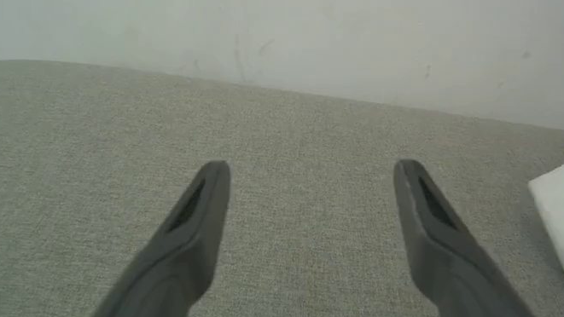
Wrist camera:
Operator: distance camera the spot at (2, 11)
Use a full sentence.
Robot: From the lens, the spot at (2, 11) is about 22.4 in away.
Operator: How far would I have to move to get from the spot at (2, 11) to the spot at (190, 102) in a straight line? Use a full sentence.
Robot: As the crow flies, the spot at (2, 11) to the spot at (190, 102) is 14.1 in.
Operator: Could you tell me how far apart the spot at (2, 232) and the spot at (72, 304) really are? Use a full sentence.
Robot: In the real scene, the spot at (2, 232) and the spot at (72, 304) are separated by 2.8 in, point to point.
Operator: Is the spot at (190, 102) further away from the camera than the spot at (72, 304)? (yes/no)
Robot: Yes.
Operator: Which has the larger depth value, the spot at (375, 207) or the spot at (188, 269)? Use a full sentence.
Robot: Given the spot at (375, 207) and the spot at (188, 269), the farther one from the lens is the spot at (375, 207).
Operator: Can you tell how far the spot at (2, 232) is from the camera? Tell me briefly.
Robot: The spot at (2, 232) sits 10.1 in from the camera.
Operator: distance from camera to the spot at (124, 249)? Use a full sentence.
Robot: The estimated depth of the spot at (124, 249) from the camera is 9.9 in.
